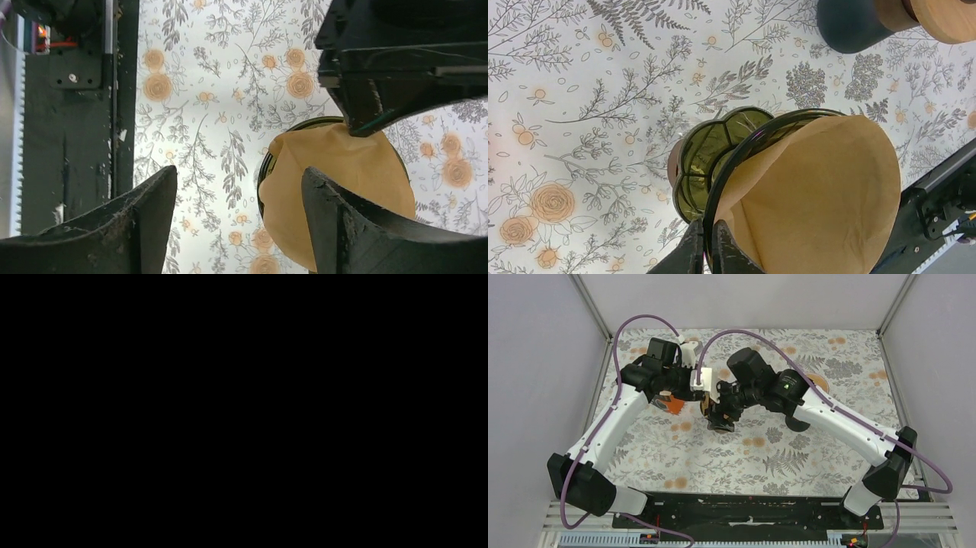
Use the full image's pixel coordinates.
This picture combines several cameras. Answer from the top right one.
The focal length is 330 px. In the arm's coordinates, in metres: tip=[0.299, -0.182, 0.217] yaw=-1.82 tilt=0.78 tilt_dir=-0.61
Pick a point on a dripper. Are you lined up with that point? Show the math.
Dripper: at (708, 154)
Going straight down, the gripper lands at: (695, 217)
Error right in the picture ≈ 0.007 m
Error up in the picture ≈ 0.032 m
Picture right, in the arm's axes = (cos(yaw), sin(yaw)) = (cos(-1.82), sin(-1.82)) = (-0.247, -0.969)
Picture up, in the arm's axes = (-sin(yaw), cos(yaw)) = (0.969, -0.247)
Move = error right × picture right + error up × picture up = 0.007 × (-0.247, -0.969) + 0.032 × (0.969, -0.247) = (0.029, -0.015) m
New position = tip + move = (0.299, -0.182) + (0.029, -0.015) = (0.328, -0.197) m
Distance to move = √(0.029² + (-0.015)²) = 0.033 m
Lined up (within 0.02 m)? 0.033 ≥ 0.02, so no
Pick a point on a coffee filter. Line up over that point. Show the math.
Coffee filter: at (816, 210)
Going straight down, the gripper lands at: (695, 217)
Error right in the picture ≈ 0.073 m
Error up in the picture ≈ -0.001 m
Picture right, in the arm's axes = (cos(yaw), sin(yaw)) = (cos(-1.82), sin(-1.82)) = (-0.247, -0.969)
Picture up, in the arm's axes = (-sin(yaw), cos(yaw)) = (0.969, -0.247)
Move = error right × picture right + error up × picture up = 0.073 × (-0.247, -0.969) + (-0.001) × (0.969, -0.247) = (-0.019, -0.070) m
New position = tip + move = (0.299, -0.182) + (-0.019, -0.070) = (0.280, -0.252) m
Distance to move = √((-0.019)² + (-0.070)²) = 0.073 m
Lined up to begin with (within 0.02 m)? 0.073 ≥ 0.02, so no
